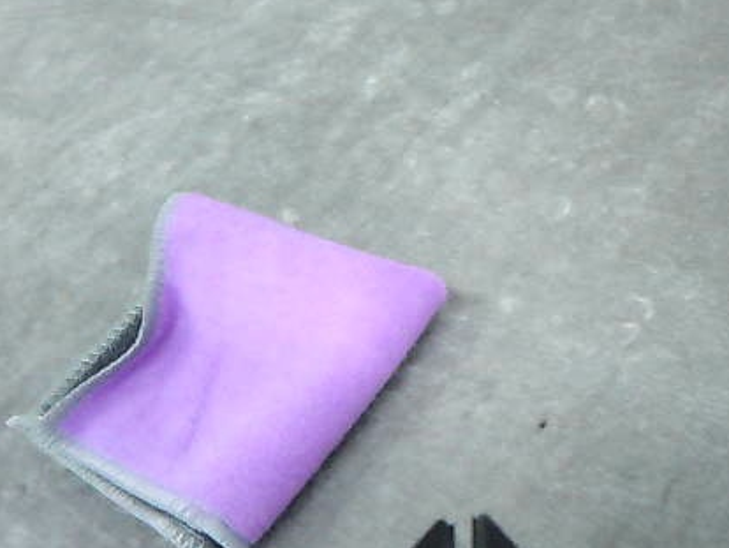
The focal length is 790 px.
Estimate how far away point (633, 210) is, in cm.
31.7
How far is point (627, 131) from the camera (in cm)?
34.4
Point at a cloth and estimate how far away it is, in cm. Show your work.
Location: (212, 402)
Opposite edges: (122, 507), (315, 238)
Apparent size = sqrt((315 - 122)**2 + (507 - 238)**2) = 331 px
Actual size ~ 12.4 cm
Depth = focal length * actual size / apparent size = 790 * 12.4 / 331 = 29.6 cm
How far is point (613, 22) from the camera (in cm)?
39.3
